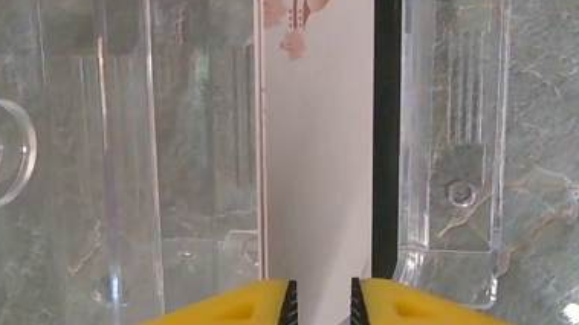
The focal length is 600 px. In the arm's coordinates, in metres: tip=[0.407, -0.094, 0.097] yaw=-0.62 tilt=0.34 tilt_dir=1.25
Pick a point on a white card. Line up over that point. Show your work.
White card: pixel (315, 128)
Going straight down, the gripper lands at: (338, 239)
Offset right in the image ~ -0.004 m
Offset up in the image ~ 0.023 m
Image right, in the arm's axes = (cos(yaw), sin(yaw)) = (cos(-0.62), sin(-0.62)) = (0.814, -0.581)
Image up, in the arm's axes = (-sin(yaw), cos(yaw)) = (0.581, 0.814)
Move = offset right * image right + offset up * image up = -0.004 * (0.814, -0.581) + 0.023 * (0.581, 0.814) = (0.010, 0.021) m
Target = tip + move = (0.407, -0.094) + (0.010, 0.021) = (0.417, -0.073) m
Distance to move = sqrt(0.010**2 + 0.021**2) = 0.023 m
Lined up to begin with (within 0.02 m)? 0.023 >= 0.02, so no
